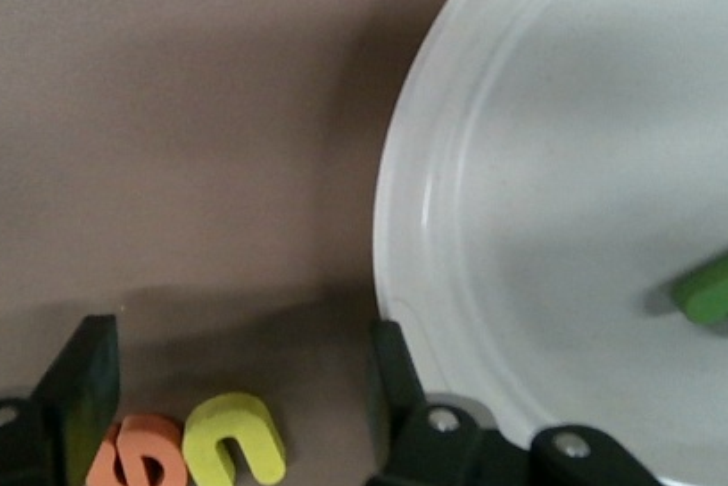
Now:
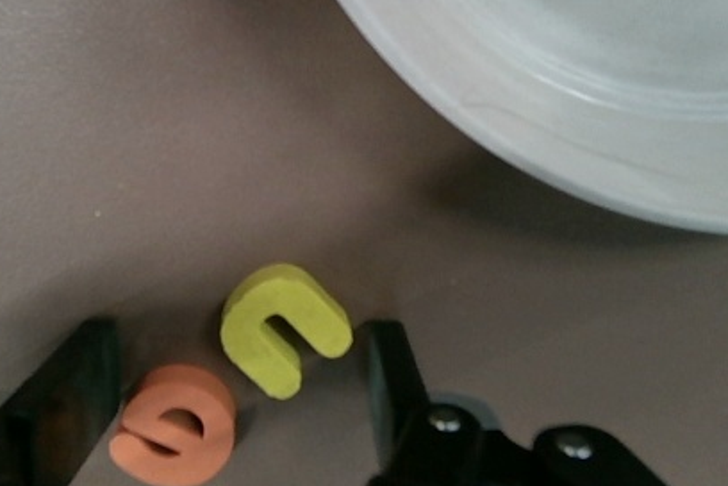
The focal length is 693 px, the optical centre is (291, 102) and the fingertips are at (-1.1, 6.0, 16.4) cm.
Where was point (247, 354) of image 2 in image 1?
[198, 462]
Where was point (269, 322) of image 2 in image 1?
[224, 442]
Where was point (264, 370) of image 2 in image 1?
[207, 477]
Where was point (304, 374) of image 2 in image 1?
out of view
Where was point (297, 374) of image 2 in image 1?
out of view
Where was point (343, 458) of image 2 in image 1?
out of view
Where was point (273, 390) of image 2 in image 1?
out of view
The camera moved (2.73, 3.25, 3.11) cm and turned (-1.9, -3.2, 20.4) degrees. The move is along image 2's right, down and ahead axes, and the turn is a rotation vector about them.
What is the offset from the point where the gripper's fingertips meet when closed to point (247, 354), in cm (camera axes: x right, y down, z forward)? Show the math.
Same point in image 1: (198, 462)
Lens distortion: small
Corrected for the turn = (198, 462) rotated by (1.9, 3.2, -20.4) degrees = (362, 436)
Shift in x = 362 − 247 = 115 px
Pixels from centre = 362 − 291 = 71 px
Depth = (focal length × move right − pixels from centre × move ahead) ÷ shift = (693 × 2.73 − 71 × 3.11) ÷ 115 = (1891.89 − 220.81) ÷ 115 = 1671.08 ÷ 115 = 14.5 cm
Right of the camera = (x − centre x) × depth ÷ focal length = (247 − 291) × 14.5 ÷ 693 = -0.9 cm
Down from the camera = (y − centre y) × depth ÷ focal length = (354 − 102) × 14.5 ÷ 693 = 5.3 cm
From the fingertips = (right, down, depth) − fingertips = (-0.9, 5.3, 14.5) − (-1.1, 6.0, 16.4) = (0.2, -0.7, -1.9) cm
Would closing now pinch that exact spot? yes
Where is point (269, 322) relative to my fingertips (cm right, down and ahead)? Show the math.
Same point in image 1: (224, 442)
Lens distortion: small
Corrected for the turn = (224, 442) rotated by (1.9, 3.2, -20.4) degrees = (380, 410)
Shift in x = 380 − 269 = 111 px
Pixels from centre = 380 − 291 = 89 px
Depth = (focal length × move right − pixels from centre × move ahead) ÷ shift = (693 × 2.73 − 89 × 3.11) ÷ 111 = (1891.89 − 276.79) ÷ 111 = 1615.1 ÷ 111 = 14.6 cm
Right of the camera = (x − centre x) × depth ÷ focal length = (269 − 291) × 14.6 ÷ 693 = -0.5 cm
Down from the camera = (y − centre y) × depth ÷ focal length = (322 − 102) × 14.6 ÷ 693 = 4.6 cm
From the fingertips = (right, down, depth) − fingertips = (-0.5, 4.6, 14.6) − (-1.1, 6.0, 16.4) = (0.6, -1.4, -1.8) cm
Would closing now pinch that exact spot? maybe
